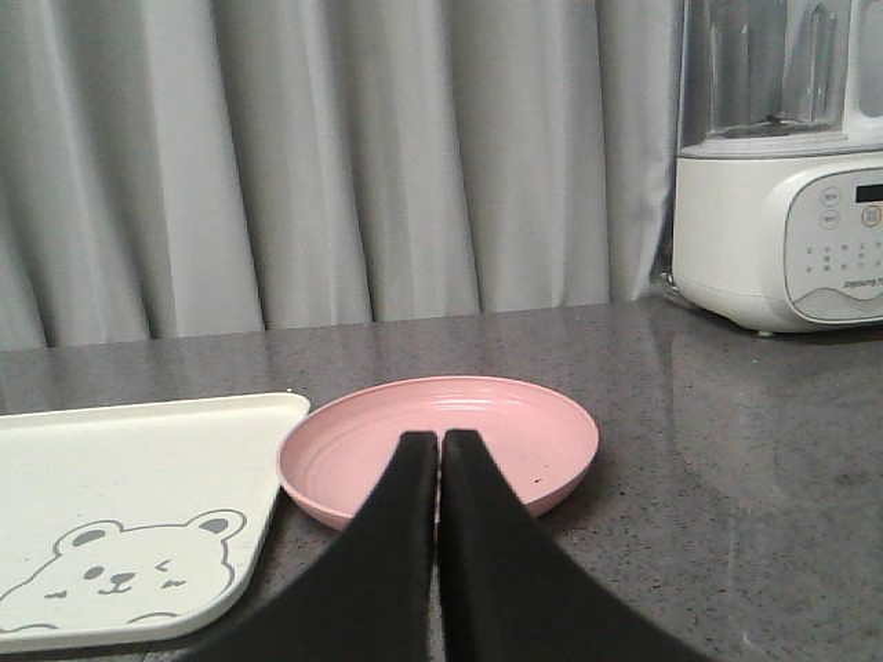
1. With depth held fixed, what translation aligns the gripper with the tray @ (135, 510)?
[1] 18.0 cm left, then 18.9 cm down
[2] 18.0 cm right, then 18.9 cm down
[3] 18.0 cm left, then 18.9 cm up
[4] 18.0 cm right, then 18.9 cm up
[1] 18.0 cm left, then 18.9 cm down
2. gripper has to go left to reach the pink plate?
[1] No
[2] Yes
[1] No
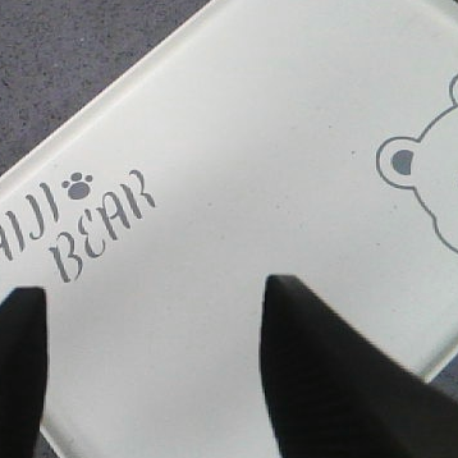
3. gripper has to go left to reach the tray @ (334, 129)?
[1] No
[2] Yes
[1] No
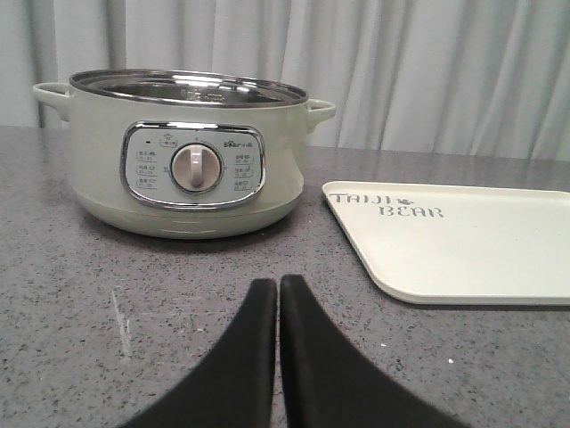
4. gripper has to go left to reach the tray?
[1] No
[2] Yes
[1] No
